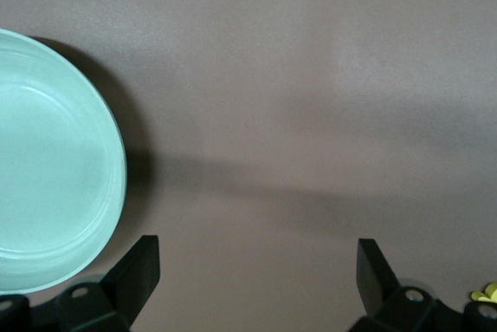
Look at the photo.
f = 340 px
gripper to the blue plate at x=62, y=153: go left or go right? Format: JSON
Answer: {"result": "left"}
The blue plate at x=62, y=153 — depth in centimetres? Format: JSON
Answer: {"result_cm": 26}
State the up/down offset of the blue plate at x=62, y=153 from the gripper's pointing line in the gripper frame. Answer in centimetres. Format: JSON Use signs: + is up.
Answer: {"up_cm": 3}
